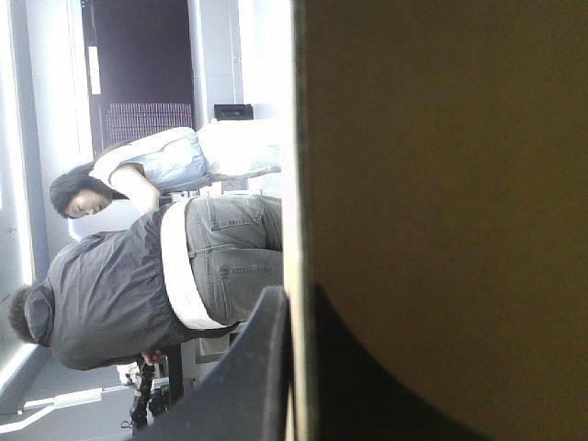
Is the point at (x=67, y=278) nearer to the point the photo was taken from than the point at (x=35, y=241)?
yep
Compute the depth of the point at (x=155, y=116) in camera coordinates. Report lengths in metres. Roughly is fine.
3.6 meters
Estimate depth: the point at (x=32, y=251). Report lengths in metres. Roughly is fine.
3.7 meters
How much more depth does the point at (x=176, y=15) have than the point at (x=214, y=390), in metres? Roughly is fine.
3.5 meters
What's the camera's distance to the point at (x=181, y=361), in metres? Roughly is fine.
2.0 meters
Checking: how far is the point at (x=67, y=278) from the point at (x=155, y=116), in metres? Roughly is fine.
2.6 meters
